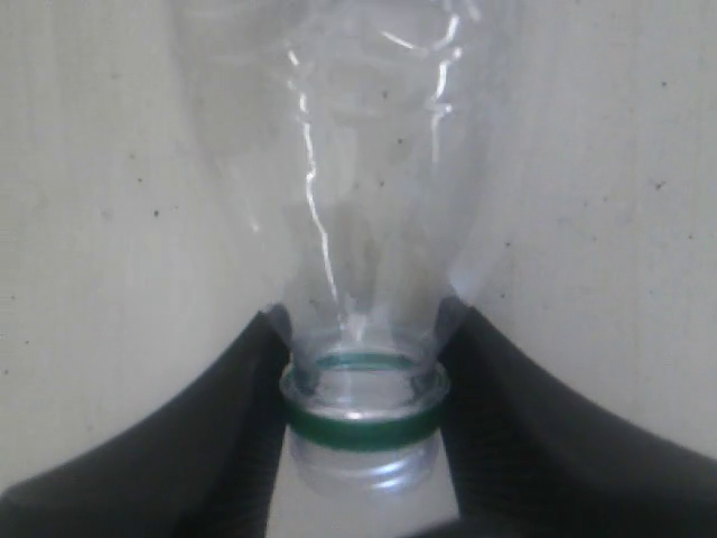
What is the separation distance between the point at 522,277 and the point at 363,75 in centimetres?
5.9

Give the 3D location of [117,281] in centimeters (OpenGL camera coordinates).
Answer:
(-6.8, -1.1, -15.8)

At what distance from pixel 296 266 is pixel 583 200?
0.07 m

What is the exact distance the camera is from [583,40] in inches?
4.75

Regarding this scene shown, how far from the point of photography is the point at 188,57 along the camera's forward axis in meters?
0.13

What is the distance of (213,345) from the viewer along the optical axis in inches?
5.93

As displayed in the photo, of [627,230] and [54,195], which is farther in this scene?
[54,195]

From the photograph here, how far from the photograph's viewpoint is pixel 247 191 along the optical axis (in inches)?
5.06

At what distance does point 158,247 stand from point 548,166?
103 millimetres

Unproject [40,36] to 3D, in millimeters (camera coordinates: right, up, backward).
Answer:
(-88, 58, -156)

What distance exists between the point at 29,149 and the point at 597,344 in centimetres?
16.1

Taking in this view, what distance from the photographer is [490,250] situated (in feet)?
0.39

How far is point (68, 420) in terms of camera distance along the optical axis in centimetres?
16.8

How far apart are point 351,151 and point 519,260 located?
0.05 meters

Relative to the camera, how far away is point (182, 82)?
0.14 metres

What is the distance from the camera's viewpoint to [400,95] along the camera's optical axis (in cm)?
11.6

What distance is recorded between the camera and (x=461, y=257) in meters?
0.12

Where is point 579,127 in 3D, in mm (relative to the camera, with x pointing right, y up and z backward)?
(49, 26, -123)

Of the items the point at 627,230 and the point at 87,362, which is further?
the point at 87,362

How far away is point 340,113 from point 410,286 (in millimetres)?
41

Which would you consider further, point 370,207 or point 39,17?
point 39,17
